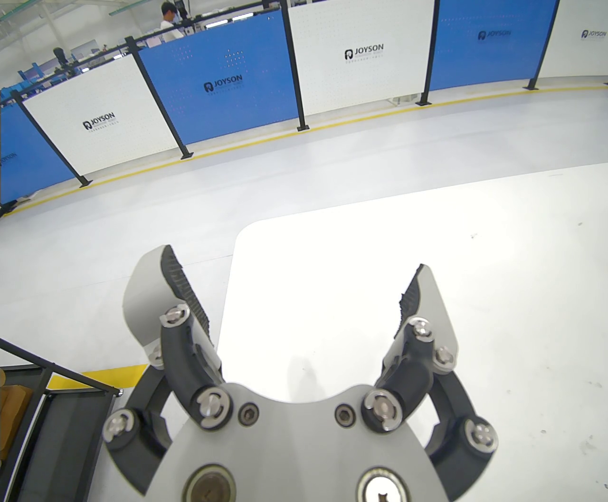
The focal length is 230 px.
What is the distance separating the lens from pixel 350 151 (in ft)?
6.68

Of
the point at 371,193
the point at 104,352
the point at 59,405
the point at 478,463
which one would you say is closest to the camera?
the point at 478,463

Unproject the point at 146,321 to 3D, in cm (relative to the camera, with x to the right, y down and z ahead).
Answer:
(-6.4, 2.8, 9.4)

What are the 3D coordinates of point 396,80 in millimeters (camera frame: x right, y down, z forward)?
(1120, -1960, 2419)

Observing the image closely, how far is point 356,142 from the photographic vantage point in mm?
2131

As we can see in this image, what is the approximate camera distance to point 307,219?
1.399ft

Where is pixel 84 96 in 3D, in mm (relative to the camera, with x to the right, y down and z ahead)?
(-2116, -1597, 2069)

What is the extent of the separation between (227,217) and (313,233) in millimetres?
1382

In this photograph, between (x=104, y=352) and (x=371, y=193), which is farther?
(x=371, y=193)

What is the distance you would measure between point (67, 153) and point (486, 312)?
3.69 m

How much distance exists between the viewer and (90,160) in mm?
2463

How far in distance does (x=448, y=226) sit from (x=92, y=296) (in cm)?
181.4

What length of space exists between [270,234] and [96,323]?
136.9 centimetres

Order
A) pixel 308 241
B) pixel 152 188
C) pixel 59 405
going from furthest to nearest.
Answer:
pixel 152 188 > pixel 59 405 > pixel 308 241

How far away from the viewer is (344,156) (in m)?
2.00

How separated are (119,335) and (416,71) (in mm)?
3530

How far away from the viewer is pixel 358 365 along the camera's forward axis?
0.25 meters

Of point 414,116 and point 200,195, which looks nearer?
point 200,195

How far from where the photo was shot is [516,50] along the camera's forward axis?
2.20 metres

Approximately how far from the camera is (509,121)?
1.97 metres

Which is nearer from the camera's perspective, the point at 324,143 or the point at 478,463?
the point at 478,463

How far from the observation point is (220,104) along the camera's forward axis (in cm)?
239.8

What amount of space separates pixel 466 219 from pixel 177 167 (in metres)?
2.79
